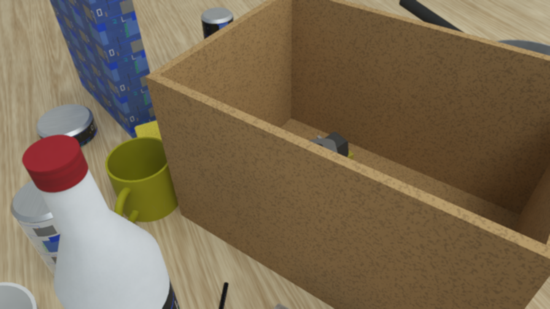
What distance is the bolt at (x=223, y=295) from the camera at? Use a full sentence.
Looking through the camera, the bolt at (x=223, y=295) is about 0.502 metres away.
How far is the can at (x=69, y=123) away from the bolt at (x=223, y=295)? Use a full sentence.
Measured point to point, the can at (x=69, y=123) and the bolt at (x=223, y=295) are 0.380 metres apart.
Taking the point at (x=352, y=206) as the closer one, how much farther is the mug at (x=146, y=192)? Use a full sentence.
The additional distance from the camera to the mug at (x=146, y=192), beyond the point at (x=352, y=206), is 0.179 metres.
How far is the point at (x=353, y=190) from where the picture was taken? Use a full sentence.
Along the camera's viewing axis, the point at (x=353, y=190) is 0.360 metres out.
What distance is there between the point at (x=504, y=95) and the mug at (x=146, y=192)? Use a full sentence.
Measured point to point, the point at (x=504, y=95) and the mug at (x=146, y=192) are 0.436 metres apart.
